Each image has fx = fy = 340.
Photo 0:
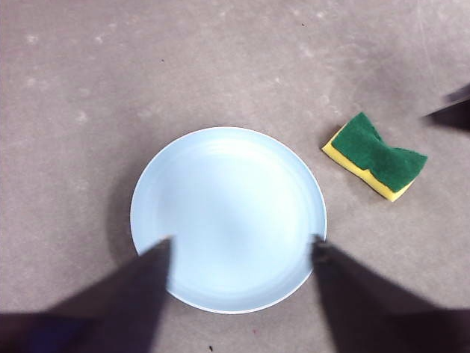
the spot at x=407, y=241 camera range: 0.38 metres
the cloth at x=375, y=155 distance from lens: 0.39 metres
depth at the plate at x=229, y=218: 0.37 metres
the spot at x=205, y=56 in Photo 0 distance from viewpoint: 0.47 metres
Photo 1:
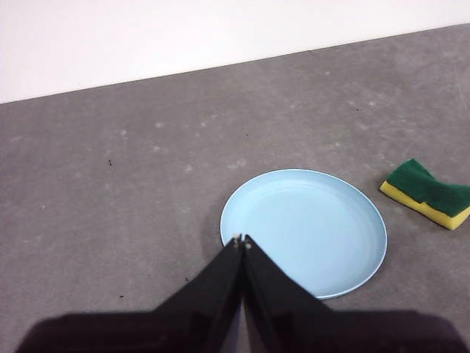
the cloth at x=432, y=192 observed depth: 0.44 metres
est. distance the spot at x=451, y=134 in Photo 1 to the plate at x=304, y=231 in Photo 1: 0.35 metres
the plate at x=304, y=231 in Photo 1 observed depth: 0.43 metres
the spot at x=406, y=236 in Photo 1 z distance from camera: 0.43 metres
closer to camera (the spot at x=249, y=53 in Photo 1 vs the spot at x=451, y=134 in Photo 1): the spot at x=451, y=134 in Photo 1
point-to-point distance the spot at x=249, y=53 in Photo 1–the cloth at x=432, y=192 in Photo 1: 0.54 metres
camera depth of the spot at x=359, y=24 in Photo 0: 0.54 metres
